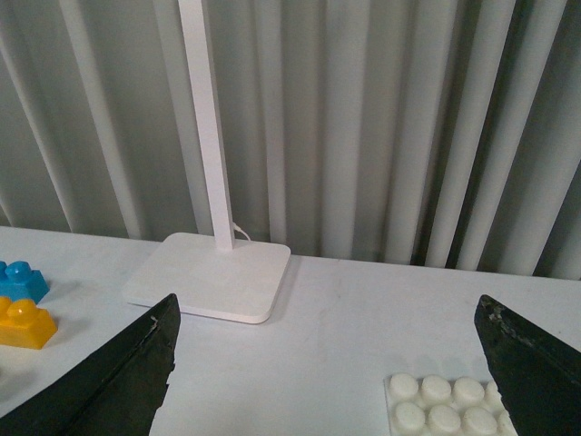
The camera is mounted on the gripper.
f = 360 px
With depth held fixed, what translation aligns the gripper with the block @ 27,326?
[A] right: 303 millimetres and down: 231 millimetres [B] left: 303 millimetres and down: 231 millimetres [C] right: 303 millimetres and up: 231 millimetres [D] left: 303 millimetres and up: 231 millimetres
[B]
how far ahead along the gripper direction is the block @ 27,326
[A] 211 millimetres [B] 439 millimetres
[A]
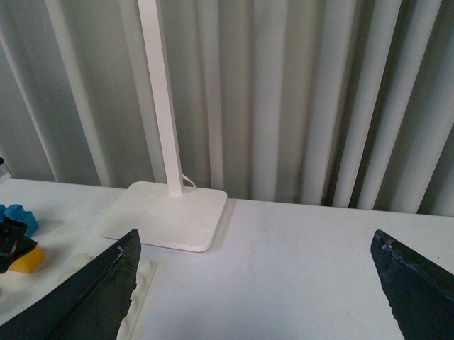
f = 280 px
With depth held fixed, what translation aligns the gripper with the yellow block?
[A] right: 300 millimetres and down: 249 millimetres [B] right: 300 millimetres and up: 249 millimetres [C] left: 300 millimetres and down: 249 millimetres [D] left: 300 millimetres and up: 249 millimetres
[C]
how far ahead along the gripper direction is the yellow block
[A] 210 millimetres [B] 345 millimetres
[A]
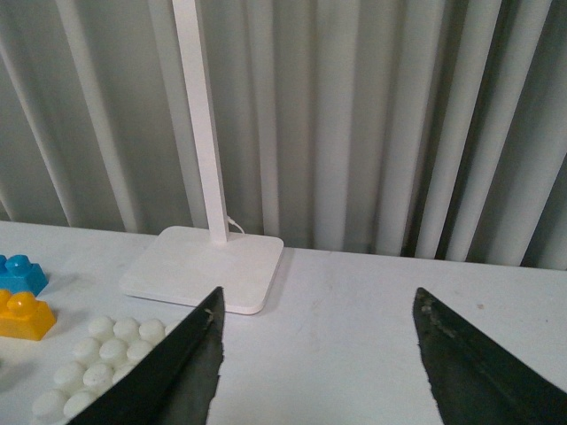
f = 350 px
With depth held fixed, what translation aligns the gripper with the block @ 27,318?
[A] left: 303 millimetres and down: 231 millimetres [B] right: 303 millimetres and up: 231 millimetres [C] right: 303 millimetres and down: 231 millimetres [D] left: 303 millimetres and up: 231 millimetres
[A]
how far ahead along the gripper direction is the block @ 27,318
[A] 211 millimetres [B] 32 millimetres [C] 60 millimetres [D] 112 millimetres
[A]
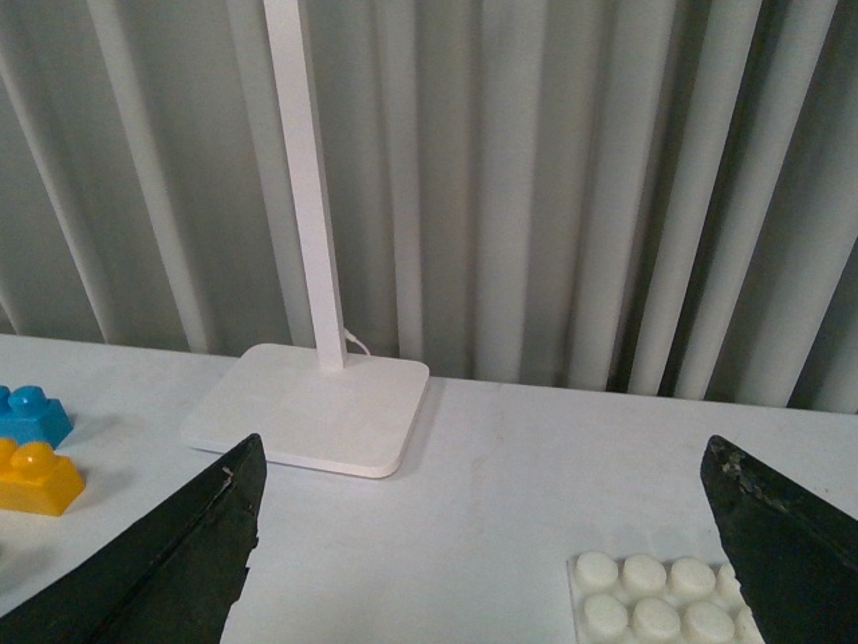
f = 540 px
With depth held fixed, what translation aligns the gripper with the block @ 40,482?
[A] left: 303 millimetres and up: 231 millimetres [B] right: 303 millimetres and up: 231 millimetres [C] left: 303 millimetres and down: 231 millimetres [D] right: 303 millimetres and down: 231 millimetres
[C]
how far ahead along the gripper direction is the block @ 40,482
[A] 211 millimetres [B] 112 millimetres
[A]
